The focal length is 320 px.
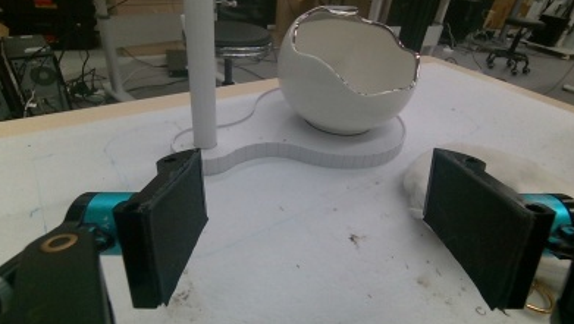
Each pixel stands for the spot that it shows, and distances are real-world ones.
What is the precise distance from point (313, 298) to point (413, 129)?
26.4 centimetres

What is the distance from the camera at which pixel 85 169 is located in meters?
0.256

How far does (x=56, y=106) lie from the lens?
4.432 ft

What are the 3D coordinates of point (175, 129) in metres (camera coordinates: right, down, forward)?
(-0.112, -0.032, 0.320)

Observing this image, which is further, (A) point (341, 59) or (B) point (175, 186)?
(A) point (341, 59)

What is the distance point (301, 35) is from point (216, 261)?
229 mm

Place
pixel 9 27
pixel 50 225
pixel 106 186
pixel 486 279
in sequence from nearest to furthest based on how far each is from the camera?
pixel 486 279 < pixel 50 225 < pixel 106 186 < pixel 9 27

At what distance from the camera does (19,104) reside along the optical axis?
1187mm

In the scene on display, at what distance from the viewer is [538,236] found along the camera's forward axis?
0.216 feet

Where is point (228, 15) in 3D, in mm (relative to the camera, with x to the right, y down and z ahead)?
(-458, -1146, 2493)

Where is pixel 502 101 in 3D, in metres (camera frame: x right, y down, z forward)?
(0.334, -0.093, 0.490)

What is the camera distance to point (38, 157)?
26.2cm

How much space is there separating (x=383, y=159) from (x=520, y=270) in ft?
0.797

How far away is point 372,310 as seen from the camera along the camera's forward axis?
18.2 centimetres

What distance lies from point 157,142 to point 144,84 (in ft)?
5.934

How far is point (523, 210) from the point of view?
6.7cm

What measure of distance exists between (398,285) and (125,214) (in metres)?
0.178

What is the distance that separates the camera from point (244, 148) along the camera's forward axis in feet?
0.937

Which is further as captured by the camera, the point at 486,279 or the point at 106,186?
the point at 106,186

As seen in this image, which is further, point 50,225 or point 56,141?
point 56,141

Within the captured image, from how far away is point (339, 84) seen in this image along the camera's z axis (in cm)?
26.2

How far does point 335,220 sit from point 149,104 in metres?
0.251

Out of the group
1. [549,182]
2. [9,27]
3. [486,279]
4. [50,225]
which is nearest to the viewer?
[486,279]
